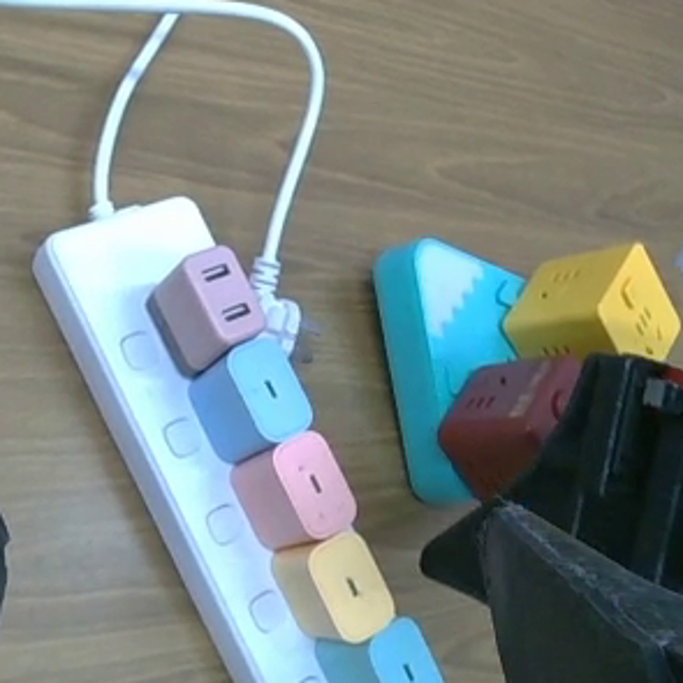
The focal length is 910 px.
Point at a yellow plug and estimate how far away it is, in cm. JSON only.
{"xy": [600, 299], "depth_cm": 44.0}
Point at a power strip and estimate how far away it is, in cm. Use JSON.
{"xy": [100, 269], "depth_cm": 39.0}
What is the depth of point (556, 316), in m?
0.46
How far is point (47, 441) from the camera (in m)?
0.39
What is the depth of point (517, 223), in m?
0.57
